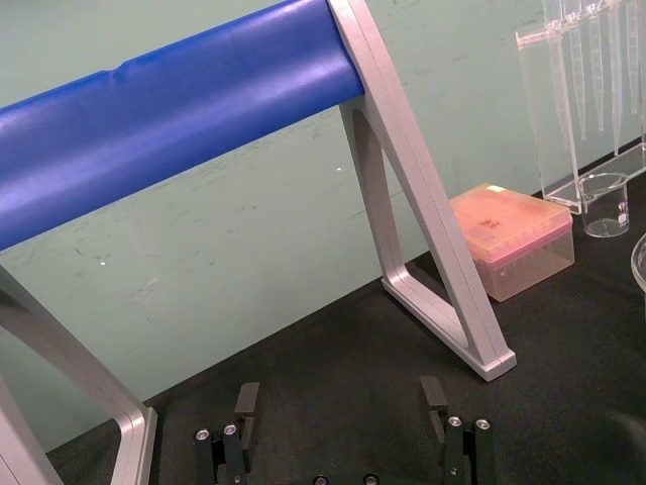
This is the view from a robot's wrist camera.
1. Is the gap between the camera and pixel (158, 457) smaller than 20 cm?
Nope
2. how much behind pixel (450, 468) is pixel (569, 280)
Pixel (569, 280) is farther by 18.7 cm.
3. Where along the depth axis is pixel (428, 335), counting from the camera?
It's about 32.8 cm away.
4. What depth does the camera see pixel (284, 201) at?
About 65.8 cm from the camera.
5. I'd like the distance from the camera to pixel (128, 354).
Roughly 68.1 cm.
6. Is it more than 12 cm from the camera to pixel (615, 283)?
Yep
